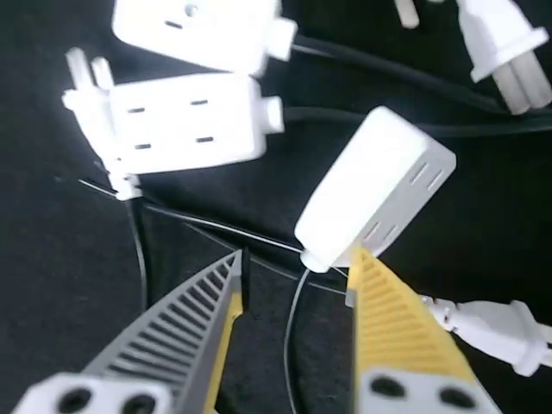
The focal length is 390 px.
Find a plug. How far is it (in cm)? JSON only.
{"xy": [233, 36], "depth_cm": 12.4}
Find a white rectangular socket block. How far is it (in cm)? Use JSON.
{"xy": [392, 167], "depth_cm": 10.9}
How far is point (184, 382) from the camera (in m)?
0.08
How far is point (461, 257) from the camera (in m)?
0.14
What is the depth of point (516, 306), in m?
0.13
